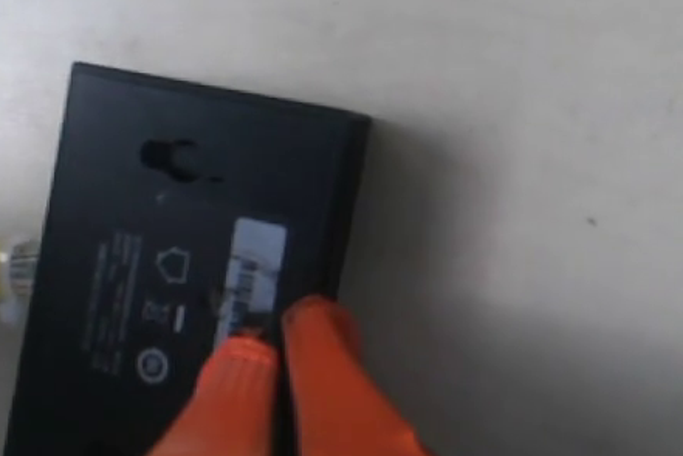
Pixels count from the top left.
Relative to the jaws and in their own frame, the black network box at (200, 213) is 1.4 cm to the left, 2.3 cm up and 1.4 cm forward.
